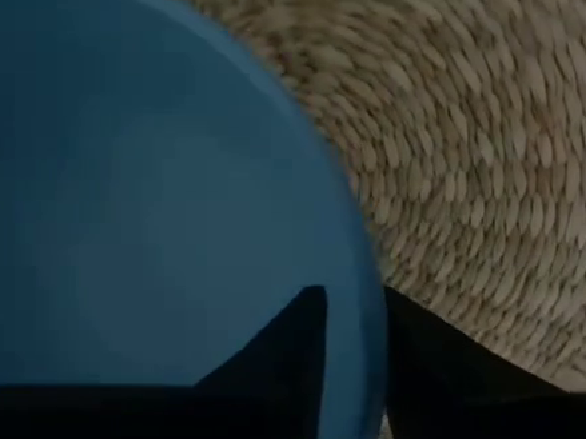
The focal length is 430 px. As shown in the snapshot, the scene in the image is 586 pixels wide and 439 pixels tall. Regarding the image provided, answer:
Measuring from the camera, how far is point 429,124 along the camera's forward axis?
0.464ft

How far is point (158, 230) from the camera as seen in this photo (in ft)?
0.474

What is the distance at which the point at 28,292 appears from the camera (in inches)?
5.62

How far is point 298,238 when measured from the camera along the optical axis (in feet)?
0.404

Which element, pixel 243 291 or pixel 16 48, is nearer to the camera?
pixel 16 48

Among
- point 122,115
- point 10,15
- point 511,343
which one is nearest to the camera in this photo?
point 10,15

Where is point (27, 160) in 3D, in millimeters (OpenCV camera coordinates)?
(-81, -18, 136)

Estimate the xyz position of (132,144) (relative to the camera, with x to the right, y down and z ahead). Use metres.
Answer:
(-0.049, -0.023, 0.136)

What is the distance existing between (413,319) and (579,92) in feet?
0.341

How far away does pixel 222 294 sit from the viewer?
14.3 cm

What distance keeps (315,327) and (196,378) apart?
8.4 centimetres

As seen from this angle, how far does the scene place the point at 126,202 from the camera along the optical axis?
5.64 inches

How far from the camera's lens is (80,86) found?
0.407 feet

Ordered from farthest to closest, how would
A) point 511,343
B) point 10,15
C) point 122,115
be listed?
point 511,343 > point 122,115 > point 10,15

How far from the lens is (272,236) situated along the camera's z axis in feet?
0.427

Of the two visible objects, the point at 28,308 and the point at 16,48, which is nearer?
the point at 16,48

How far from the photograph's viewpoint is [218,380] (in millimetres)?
60

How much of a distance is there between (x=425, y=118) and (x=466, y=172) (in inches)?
0.91

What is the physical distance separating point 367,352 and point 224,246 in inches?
2.64

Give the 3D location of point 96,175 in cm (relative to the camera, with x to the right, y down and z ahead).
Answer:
(-6.2, -1.4, 14.1)

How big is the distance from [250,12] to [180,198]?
0.064 metres

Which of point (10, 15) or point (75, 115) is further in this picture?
point (75, 115)

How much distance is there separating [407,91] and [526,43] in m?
0.039
